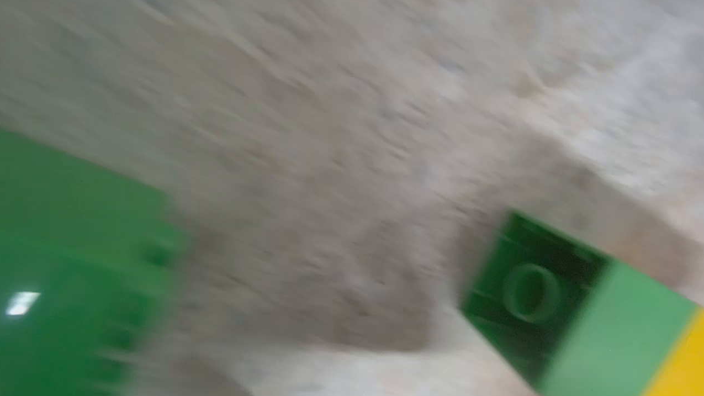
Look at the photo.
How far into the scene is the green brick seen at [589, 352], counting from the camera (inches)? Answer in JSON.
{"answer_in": 3.3}
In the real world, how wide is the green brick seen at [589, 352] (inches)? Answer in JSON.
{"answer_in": 1.2}
